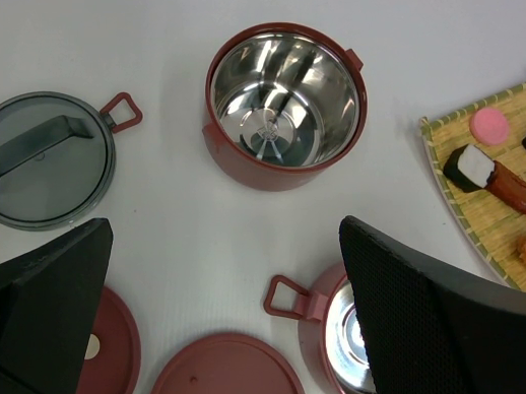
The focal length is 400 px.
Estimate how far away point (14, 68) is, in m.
0.428
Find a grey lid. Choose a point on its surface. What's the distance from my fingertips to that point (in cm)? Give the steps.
Where the fingertips would meet: at (222, 227), depth ≈ 14.9 cm
Grey lid: at (40, 173), depth ≈ 38.6 cm
Forward = object depth - fingertip depth = 38.6 - 14.9 = 23.7 cm
Right of the fingertips ≈ -17.6 cm
Down from the fingertips ≈ -2.2 cm
Total distance = sqrt(forward^2 + right^2 + down^2) = sqrt(23.7^2 + (-17.6)^2 + (-2.2)^2) = 29.6 cm
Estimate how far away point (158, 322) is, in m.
0.371
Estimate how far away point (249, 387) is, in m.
0.360
